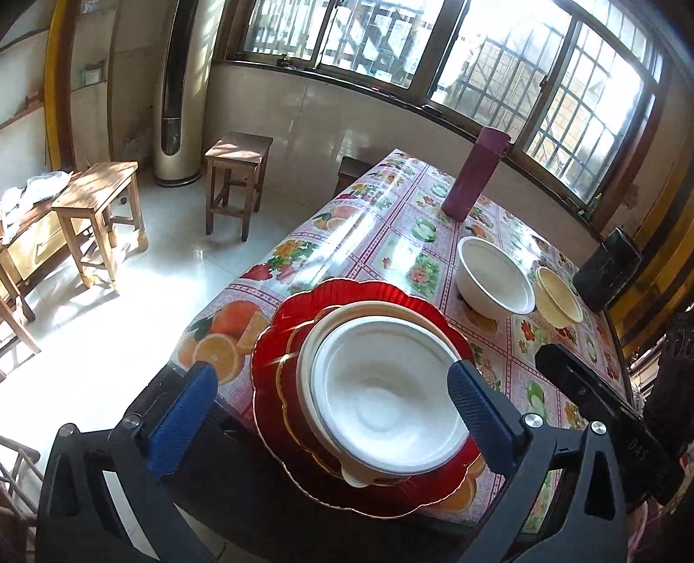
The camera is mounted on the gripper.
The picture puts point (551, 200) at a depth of 114 centimetres.
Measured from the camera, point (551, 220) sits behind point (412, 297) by 93 centimetres.
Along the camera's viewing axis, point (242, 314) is 24 centimetres out.
